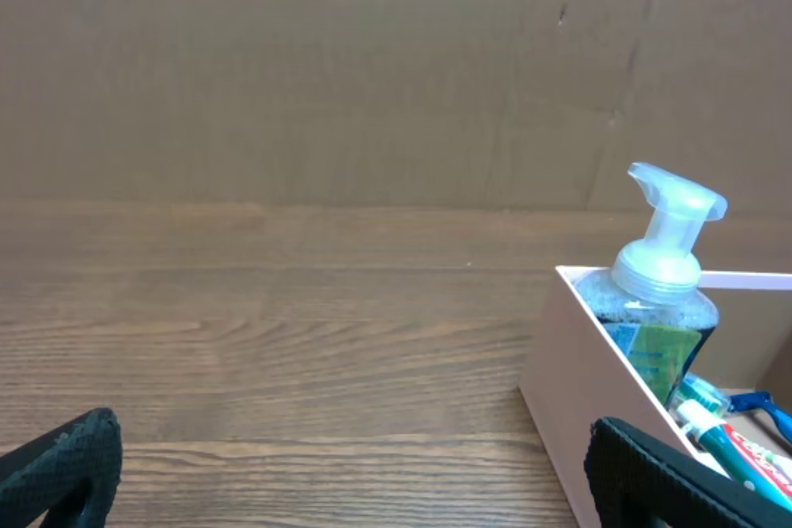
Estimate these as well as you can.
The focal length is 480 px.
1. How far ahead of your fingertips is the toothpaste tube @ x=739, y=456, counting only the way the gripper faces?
roughly 0.133 metres
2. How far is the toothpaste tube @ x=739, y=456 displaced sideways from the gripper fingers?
right by 0.229 metres
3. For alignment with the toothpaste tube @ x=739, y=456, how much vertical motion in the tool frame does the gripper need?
down by 0.155 metres
